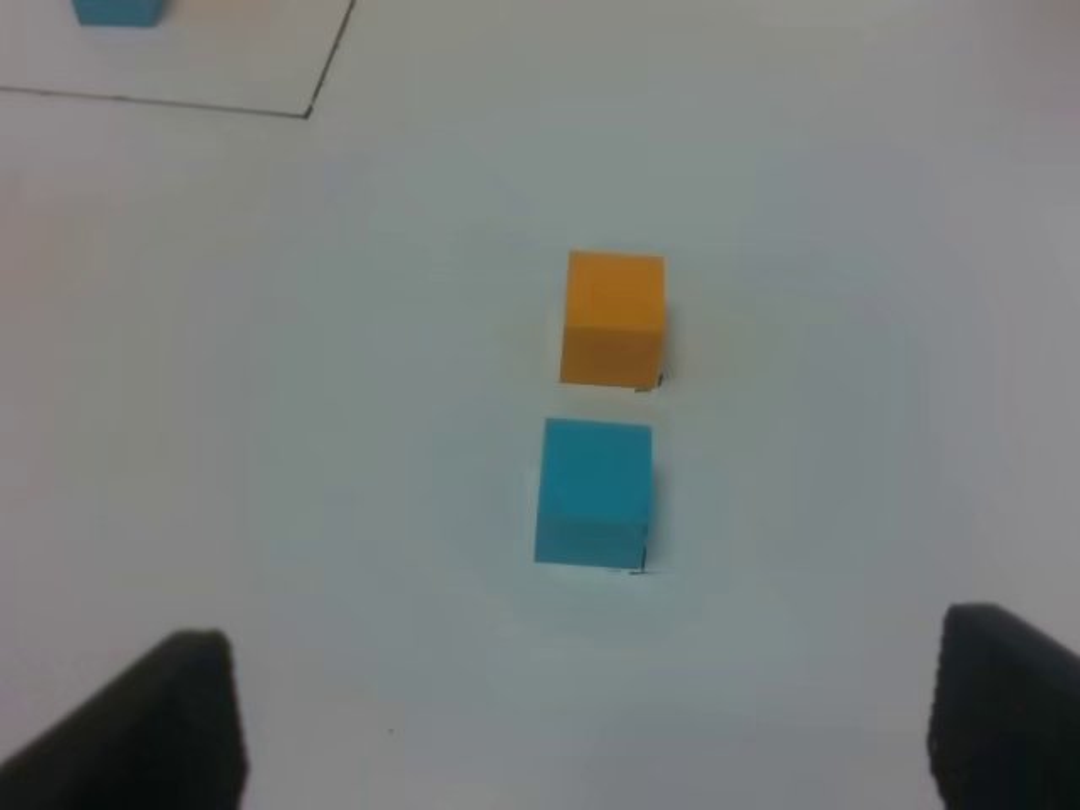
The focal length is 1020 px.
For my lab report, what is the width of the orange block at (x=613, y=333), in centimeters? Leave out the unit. 3.9
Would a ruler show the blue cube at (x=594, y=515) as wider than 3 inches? No.
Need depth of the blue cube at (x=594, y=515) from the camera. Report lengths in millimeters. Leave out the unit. 363
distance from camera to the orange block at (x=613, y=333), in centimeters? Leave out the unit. 41.0
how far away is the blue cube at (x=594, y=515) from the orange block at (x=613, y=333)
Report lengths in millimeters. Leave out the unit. 83
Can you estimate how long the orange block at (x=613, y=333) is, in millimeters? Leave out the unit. 55
